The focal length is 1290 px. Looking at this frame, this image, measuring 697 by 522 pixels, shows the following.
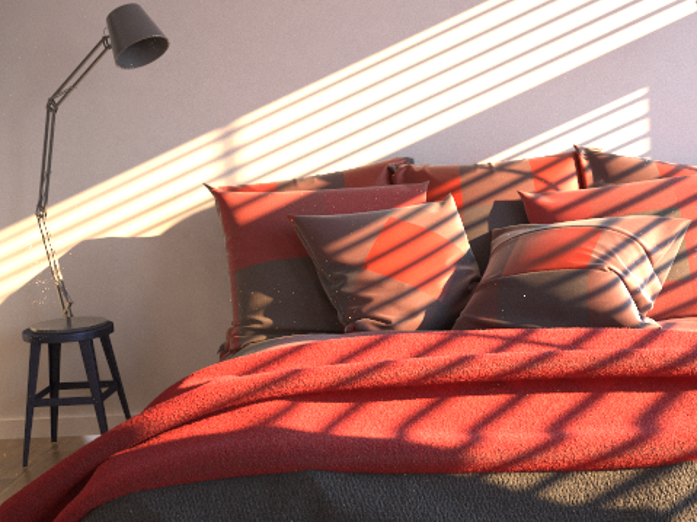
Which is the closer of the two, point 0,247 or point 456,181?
point 456,181

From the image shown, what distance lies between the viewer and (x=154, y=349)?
5061mm

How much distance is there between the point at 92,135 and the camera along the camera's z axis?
4975 mm

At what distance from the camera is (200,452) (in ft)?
9.20

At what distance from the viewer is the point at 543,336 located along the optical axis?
324 centimetres

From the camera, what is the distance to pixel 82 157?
4.99 metres

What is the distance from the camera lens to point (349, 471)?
108 inches

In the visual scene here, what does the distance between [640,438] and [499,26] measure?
242 centimetres

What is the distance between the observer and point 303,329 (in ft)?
13.6

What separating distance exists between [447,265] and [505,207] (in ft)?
1.44

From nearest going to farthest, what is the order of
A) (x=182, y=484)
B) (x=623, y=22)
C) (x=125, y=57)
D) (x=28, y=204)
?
1. (x=182, y=484)
2. (x=125, y=57)
3. (x=623, y=22)
4. (x=28, y=204)

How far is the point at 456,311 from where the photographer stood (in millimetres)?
4061

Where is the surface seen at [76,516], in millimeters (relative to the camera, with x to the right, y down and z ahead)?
(-601, 566, 2843)

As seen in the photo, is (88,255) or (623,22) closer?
(623,22)

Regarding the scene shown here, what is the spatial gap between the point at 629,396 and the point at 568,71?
2.13 m

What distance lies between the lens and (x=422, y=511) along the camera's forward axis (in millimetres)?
2660

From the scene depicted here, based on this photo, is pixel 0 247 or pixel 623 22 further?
pixel 0 247

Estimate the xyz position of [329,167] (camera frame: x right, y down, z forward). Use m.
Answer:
(-0.07, -0.35, 4.90)

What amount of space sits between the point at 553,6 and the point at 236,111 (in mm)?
1245

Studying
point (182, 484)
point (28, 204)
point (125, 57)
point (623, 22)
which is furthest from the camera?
point (28, 204)

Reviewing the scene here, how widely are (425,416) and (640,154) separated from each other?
2.23 meters

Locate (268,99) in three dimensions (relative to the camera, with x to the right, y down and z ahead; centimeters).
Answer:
(-30, -61, 489)

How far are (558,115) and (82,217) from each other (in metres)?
1.86
